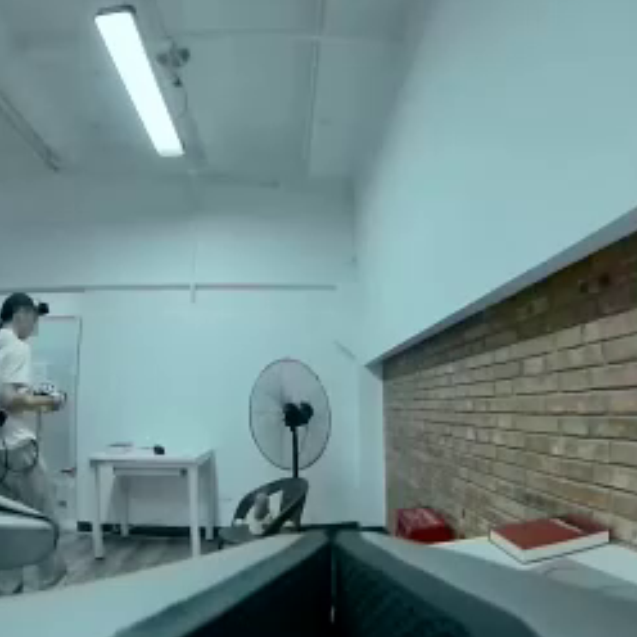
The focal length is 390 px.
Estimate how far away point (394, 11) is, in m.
1.778
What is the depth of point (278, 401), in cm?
261.9
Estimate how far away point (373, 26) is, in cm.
187.6
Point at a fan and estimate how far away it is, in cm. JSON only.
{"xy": [286, 399], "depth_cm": 261.8}
